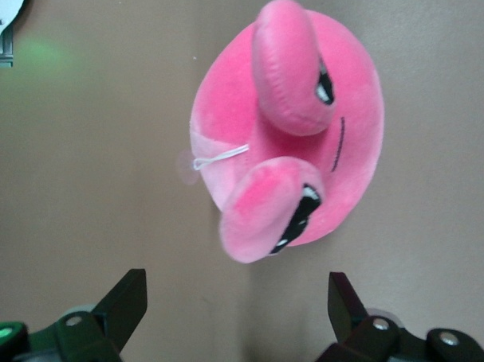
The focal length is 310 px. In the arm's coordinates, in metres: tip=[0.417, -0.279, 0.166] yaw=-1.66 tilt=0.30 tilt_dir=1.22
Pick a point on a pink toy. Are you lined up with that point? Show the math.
Pink toy: pixel (285, 125)
Spot straight below the gripper: (294, 230)
Gap right in the image ≈ 0.032 m, ignoring height (the point only appears left of the landing spot because of the viewpoint)
Gap up in the image ≈ 0.083 m
Image right, in the arm's axes = (cos(yaw), sin(yaw)) = (cos(-1.66), sin(-1.66)) = (-0.089, -0.996)
Image up, in the arm's axes = (-sin(yaw), cos(yaw)) = (0.996, -0.089)
Move = gap right × image right + gap up × image up = 0.032 × (-0.089, -0.996) + 0.083 × (0.996, -0.089) = (0.080, -0.039) m
Goal = tip + move = (0.417, -0.279) + (0.080, -0.039) = (0.497, -0.318) m
Length of the move = √(0.080² + (-0.039)²) = 0.089 m
Lined up (within 0.02 m)? 0.089 ≥ 0.02, so no
